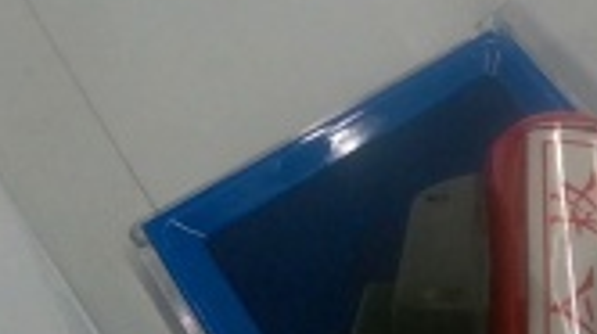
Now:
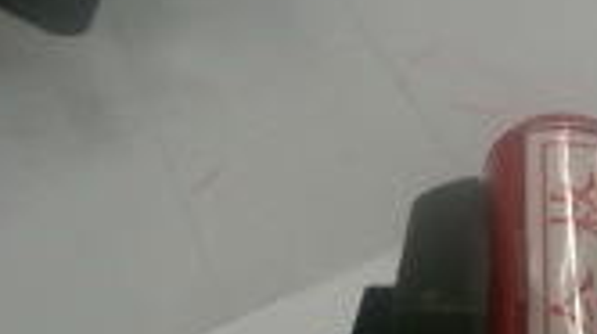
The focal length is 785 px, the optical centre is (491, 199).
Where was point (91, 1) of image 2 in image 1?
out of view
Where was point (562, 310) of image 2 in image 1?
moved
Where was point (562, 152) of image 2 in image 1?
moved
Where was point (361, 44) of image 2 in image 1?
out of view
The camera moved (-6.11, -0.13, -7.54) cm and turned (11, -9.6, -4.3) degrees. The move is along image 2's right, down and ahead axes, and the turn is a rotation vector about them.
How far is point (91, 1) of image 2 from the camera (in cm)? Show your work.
Same point in image 1: out of view, so can't triangulate
Estimated depth ≈ 27.5 cm
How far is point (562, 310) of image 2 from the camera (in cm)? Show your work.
Same point in image 1: it moved, so can't triangulate
Estimated depth ≈ 8.7 cm
